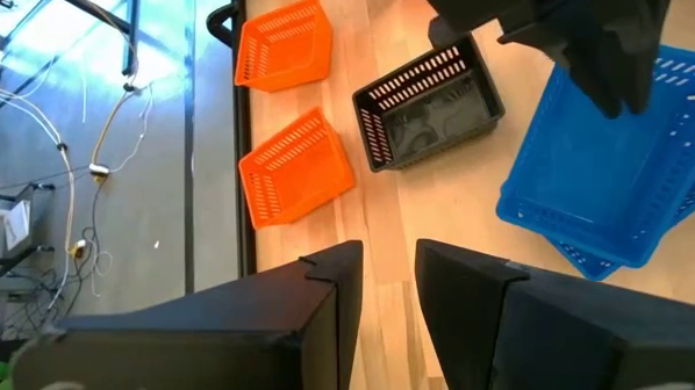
Of the two, point [511, 28] and point [444, 282], the farther is point [511, 28].
Point [611, 72] is at a depth of 20.9cm.
The depth of point [62, 268] is 283.8cm.
